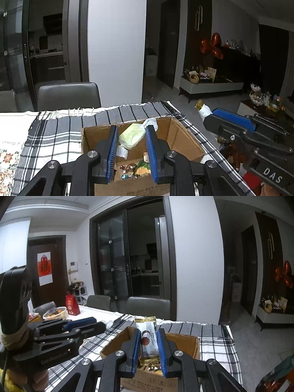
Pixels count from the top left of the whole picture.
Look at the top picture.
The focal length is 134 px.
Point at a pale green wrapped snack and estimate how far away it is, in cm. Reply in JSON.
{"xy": [131, 135], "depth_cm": 13.5}
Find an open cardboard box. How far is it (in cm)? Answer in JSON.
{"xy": [185, 143], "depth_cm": 28.4}
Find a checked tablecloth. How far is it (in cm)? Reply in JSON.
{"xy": [57, 139], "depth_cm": 43.4}
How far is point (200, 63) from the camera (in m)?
2.405
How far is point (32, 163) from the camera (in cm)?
30.5
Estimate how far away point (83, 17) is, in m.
1.080
